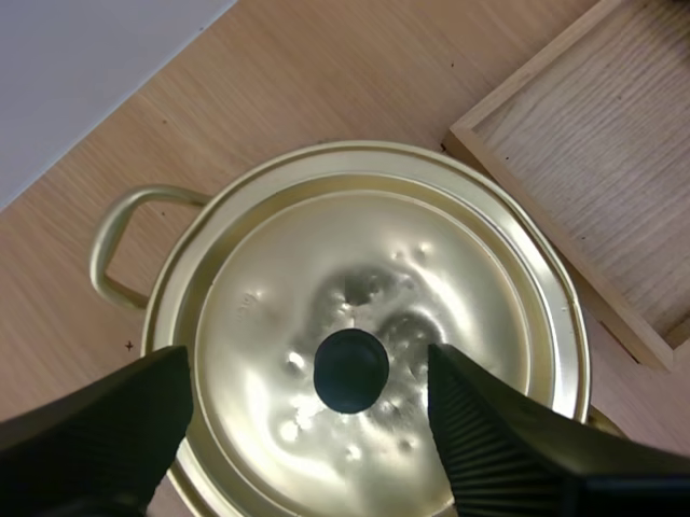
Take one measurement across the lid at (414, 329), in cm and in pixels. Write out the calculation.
Physical size ≈ 16.8 cm
Endpoints: (146, 329), (583, 329)
Size in the image = 583 − 146 = 437 px
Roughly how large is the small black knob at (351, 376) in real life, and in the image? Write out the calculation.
Physical size ≈ 2.7 cm
Endpoints: (351, 329), (351, 413)
Size in the image = 413 − 329 = 84 px
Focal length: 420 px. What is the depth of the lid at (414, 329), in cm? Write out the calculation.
Depth = focal length × physical size ÷ size in the image = 420 × 16.8 ÷ 437 = 16.1 cm
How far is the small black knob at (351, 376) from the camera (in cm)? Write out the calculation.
Depth = focal length × physical size ÷ size in the image = 420 × 2.7 ÷ 84 = 13.5 cm
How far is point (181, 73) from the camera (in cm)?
25.2
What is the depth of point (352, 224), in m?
0.167
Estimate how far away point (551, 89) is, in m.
0.225
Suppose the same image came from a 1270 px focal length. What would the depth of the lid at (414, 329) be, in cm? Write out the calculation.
Depth = focal length × physical size ÷ size in the image = 1270 × 16.8 ÷ 437 = 48.8 cm
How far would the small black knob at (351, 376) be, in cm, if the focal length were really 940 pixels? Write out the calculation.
Depth = focal length × physical size ÷ size in the image = 940 × 2.7 ÷ 84 = 30.2 cm
